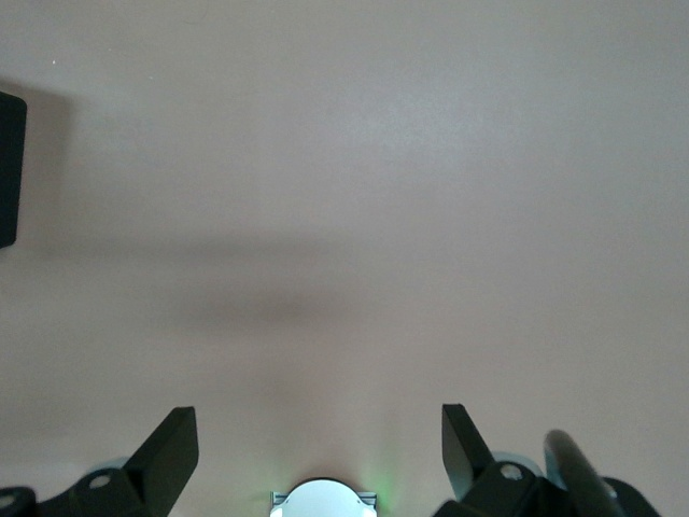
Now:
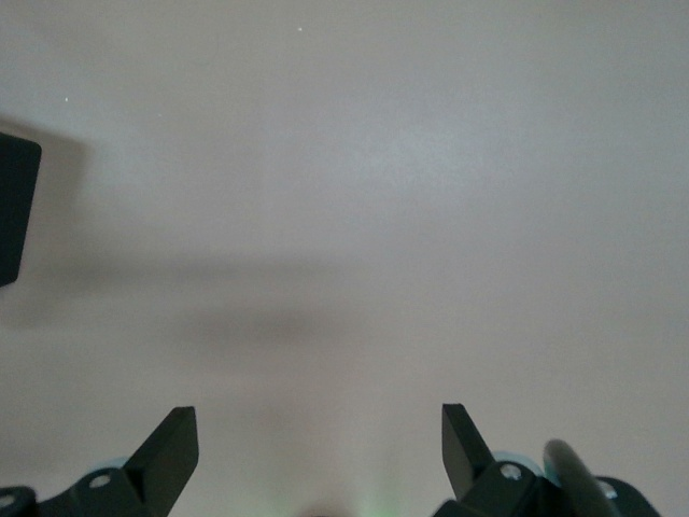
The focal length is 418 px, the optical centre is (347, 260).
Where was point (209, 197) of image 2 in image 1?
[204, 162]
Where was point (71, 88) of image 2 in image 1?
[57, 49]
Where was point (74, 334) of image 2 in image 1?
[74, 302]
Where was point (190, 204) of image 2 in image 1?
[184, 169]
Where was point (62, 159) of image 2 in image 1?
[53, 124]
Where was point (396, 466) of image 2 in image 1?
[395, 429]
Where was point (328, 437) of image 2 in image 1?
[328, 401]
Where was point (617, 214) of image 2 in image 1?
[620, 176]
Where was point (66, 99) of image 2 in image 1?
[52, 61]
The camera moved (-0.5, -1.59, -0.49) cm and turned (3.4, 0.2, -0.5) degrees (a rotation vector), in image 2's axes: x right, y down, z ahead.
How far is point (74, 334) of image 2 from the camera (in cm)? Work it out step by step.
In image 1: (74, 302)
Lens distortion: small
Without the rotation = (74, 302) rotated by (-3.4, -0.2, 0.5) degrees = (69, 325)
Parallax in y = 325 - 334 = -9 px, too small to triangulate
Estimated depth ≈ 66.7 cm
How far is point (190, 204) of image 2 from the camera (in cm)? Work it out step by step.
In image 1: (184, 169)
Lens distortion: small
Without the rotation = (184, 169) rotated by (-3.4, -0.2, 0.5) degrees = (185, 193)
Parallax in y = 193 - 204 = -11 px
Pixels from centre = 193 - 260 = -67 px
Depth = (focal length × move down - pixels from centre × move ahead) / parallax = (418 × (-1.59) - (-67) × (-0.49)) / (-11) = (-664.62 - 32.83) / (-11) = -697.45 / (-11) = 63.4 cm
